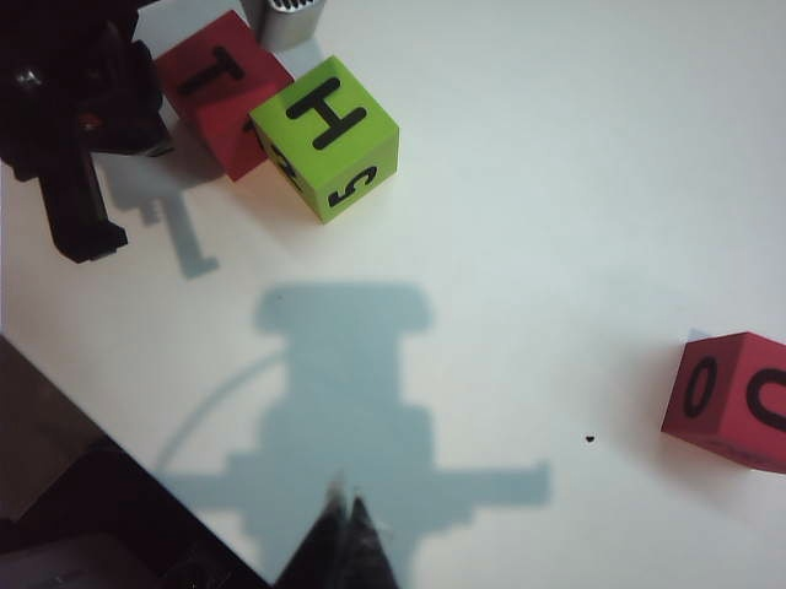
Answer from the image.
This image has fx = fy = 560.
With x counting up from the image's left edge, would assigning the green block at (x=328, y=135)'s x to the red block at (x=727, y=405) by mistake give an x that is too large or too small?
too small
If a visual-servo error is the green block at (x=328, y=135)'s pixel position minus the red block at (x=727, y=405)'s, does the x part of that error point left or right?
left
